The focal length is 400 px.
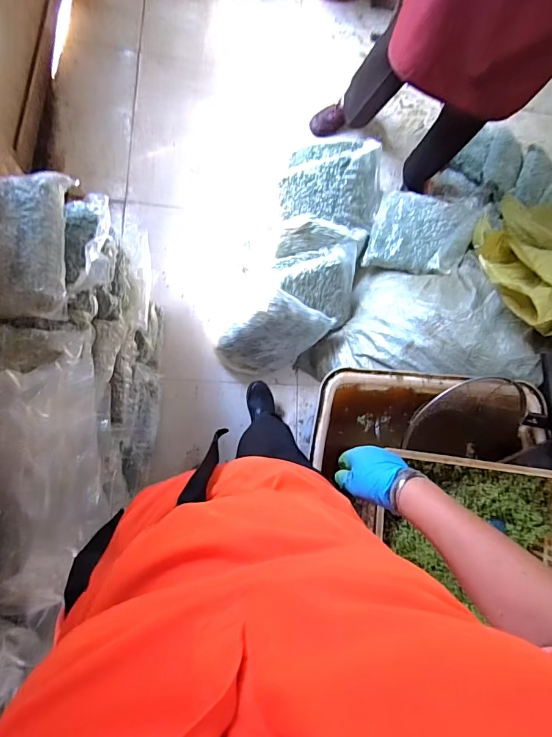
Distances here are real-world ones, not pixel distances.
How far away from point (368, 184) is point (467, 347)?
60.4 cm

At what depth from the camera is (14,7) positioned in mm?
1183

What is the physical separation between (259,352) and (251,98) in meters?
1.04

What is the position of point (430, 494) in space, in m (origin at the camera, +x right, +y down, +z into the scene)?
(0.167, 0.136, 0.435)

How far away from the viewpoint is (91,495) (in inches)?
22.35

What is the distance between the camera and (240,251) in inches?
53.17

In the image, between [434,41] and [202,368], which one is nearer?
[434,41]

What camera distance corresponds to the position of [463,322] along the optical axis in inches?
41.91

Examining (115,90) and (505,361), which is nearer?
(505,361)

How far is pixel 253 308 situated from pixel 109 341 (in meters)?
0.55

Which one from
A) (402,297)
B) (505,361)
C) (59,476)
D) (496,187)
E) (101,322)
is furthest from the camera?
(496,187)

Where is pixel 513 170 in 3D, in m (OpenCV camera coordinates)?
(0.890, -0.744, 1.511)

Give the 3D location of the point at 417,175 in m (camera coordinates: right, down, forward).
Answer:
(0.495, -0.673, 1.403)

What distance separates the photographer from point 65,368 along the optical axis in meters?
0.57

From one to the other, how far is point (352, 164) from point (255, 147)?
45.4cm

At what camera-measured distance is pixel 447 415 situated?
973 millimetres

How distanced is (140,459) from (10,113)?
107.4cm

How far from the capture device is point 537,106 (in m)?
1.71

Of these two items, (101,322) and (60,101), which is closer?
(101,322)

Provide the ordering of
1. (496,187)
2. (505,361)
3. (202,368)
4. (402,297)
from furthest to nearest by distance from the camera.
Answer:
(496,187) > (202,368) > (402,297) > (505,361)

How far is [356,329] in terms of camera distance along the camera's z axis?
123.0 centimetres

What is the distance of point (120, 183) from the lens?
4.497ft

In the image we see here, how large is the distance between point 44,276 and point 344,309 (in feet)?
2.88
